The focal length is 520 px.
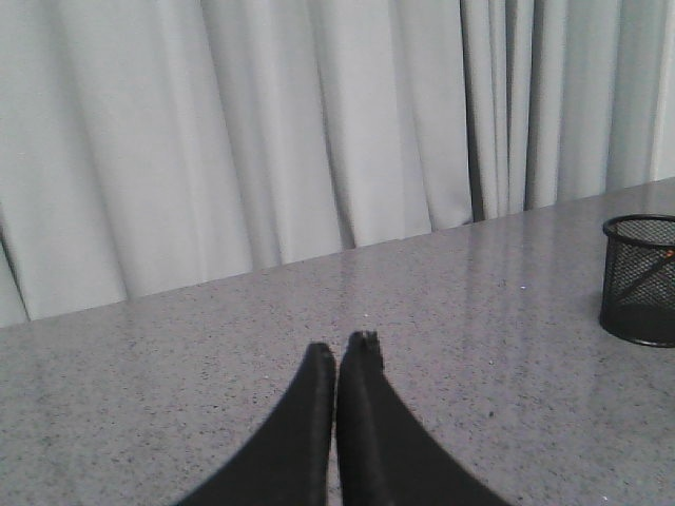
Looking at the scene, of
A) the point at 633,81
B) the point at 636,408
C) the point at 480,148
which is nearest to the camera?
the point at 636,408

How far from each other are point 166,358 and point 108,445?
0.12 metres

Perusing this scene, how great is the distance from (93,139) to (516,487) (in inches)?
21.36

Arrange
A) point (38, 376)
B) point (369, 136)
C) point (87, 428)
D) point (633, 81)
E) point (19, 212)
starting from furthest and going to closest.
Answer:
point (633, 81)
point (369, 136)
point (19, 212)
point (38, 376)
point (87, 428)

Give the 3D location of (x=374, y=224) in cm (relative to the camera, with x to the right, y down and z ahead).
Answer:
(5.4, -1.2, 75.8)

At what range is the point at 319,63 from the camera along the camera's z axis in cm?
69.0

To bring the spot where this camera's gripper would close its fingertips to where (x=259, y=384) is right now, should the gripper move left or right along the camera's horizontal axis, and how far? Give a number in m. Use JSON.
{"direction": "left", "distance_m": 0.066}

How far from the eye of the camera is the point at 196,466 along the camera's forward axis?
1.175 ft

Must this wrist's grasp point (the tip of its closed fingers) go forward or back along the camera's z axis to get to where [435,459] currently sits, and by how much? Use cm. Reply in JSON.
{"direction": "back", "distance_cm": 4.5}

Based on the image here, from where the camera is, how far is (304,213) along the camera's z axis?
70.2 cm

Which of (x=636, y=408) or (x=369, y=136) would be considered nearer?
(x=636, y=408)

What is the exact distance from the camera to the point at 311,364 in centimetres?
10.0

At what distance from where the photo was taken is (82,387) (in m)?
0.46

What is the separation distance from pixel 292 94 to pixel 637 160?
2.318ft

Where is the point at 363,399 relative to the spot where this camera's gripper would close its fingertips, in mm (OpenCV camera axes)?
(5, -5, -29)

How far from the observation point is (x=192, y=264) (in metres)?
0.66

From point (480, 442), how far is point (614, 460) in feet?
0.27

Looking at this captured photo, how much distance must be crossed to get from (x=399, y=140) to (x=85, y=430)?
50.9 centimetres

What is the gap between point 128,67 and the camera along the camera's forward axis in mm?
585

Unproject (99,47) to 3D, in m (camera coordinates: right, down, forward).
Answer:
(-0.262, -0.202, 0.576)

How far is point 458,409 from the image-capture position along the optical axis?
0.39 meters

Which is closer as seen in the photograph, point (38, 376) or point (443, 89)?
point (38, 376)

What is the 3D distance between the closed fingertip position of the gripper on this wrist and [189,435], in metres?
0.32

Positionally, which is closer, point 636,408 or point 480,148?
point 636,408

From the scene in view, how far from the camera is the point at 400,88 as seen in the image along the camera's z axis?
70.3 centimetres

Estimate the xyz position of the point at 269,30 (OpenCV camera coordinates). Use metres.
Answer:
(-0.080, -0.234, 0.607)

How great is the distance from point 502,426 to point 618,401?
9.3 cm
